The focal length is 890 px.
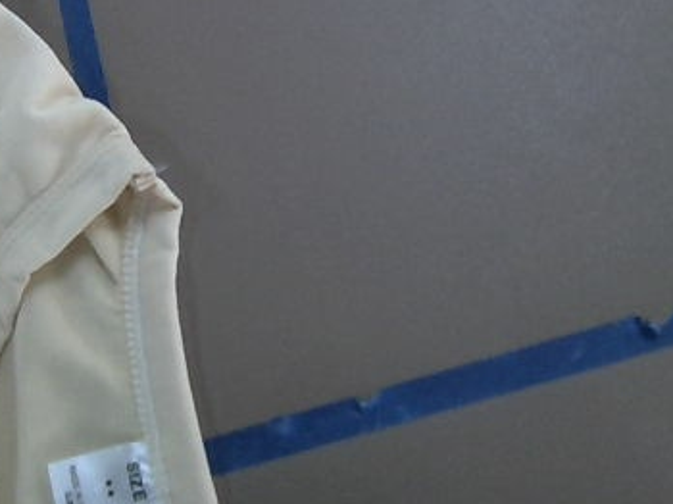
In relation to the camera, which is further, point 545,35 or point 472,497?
point 545,35

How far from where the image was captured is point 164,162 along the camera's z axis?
269 millimetres

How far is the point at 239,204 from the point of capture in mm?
261

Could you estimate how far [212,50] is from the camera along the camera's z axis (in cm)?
27.9

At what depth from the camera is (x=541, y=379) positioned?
23.4 cm

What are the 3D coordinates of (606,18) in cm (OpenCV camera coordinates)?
(7.9, -6.9, 26.4)

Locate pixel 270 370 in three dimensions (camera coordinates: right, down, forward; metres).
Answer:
(-0.018, 0.032, 0.242)

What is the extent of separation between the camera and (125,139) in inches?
10.16

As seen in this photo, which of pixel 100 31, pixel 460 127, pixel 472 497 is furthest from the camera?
pixel 100 31

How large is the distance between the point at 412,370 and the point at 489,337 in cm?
2.2

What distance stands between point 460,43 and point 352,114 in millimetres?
39

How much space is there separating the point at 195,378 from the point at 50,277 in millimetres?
53

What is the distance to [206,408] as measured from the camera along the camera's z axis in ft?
0.790

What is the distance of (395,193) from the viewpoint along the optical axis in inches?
10.05

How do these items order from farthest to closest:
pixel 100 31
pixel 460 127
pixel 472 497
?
1. pixel 100 31
2. pixel 460 127
3. pixel 472 497

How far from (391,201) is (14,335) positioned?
11.4 cm

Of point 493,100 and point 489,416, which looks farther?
point 493,100

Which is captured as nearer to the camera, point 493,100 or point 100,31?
point 493,100

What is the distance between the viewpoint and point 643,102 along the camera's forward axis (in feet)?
0.837

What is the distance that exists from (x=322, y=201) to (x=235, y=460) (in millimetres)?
76

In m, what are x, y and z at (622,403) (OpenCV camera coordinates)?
(0.070, 0.037, 0.231)

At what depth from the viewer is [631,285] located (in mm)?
240

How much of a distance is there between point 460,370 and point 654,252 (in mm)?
59
